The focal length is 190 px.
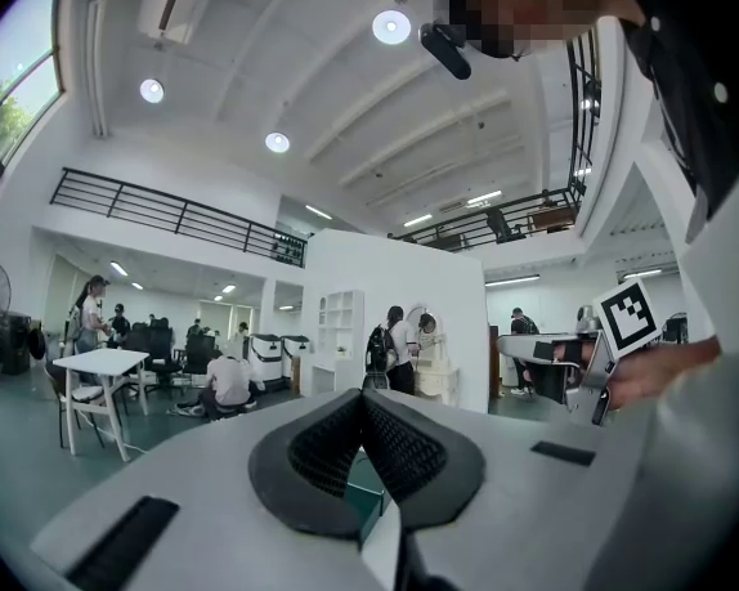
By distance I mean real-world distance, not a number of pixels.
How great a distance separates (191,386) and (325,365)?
2532 millimetres

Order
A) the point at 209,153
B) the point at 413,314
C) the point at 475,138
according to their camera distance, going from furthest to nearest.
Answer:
the point at 475,138 → the point at 209,153 → the point at 413,314

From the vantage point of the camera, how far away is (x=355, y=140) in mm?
4561

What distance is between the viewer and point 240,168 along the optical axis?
3640 mm

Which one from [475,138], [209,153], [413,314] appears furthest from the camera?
[475,138]

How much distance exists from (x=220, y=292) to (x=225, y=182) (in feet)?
11.709

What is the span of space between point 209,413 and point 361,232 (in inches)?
257.02

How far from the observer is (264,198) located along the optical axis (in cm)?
417.7

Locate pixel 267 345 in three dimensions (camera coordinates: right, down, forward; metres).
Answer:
(-1.772, 0.884, 3.068)

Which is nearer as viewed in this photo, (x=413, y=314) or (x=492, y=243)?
(x=413, y=314)

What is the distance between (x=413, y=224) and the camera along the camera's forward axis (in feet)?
24.591

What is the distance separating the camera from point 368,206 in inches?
273.59

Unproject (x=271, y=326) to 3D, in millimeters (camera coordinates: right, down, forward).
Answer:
(-2089, 667, 3815)

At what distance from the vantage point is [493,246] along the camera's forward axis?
11.538 ft

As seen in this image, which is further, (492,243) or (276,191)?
(276,191)

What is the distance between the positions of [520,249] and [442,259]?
2.108 meters

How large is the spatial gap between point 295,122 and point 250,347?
5.452 m

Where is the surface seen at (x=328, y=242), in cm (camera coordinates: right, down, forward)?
(-89.0, -117.1, 413.6)

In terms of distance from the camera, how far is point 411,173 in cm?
560.6

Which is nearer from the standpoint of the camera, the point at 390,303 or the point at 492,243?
the point at 390,303

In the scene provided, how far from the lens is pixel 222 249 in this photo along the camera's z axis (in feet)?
10.651

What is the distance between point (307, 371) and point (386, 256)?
2333 mm

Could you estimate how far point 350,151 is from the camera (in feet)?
16.028
